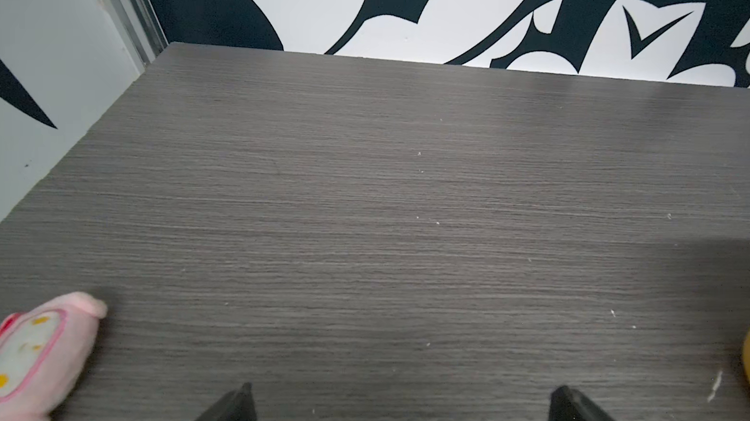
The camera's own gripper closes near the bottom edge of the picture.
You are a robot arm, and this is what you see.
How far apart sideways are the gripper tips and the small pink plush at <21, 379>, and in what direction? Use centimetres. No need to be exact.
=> Left 15 cm.
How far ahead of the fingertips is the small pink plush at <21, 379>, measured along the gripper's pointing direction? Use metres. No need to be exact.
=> 0.03 m.
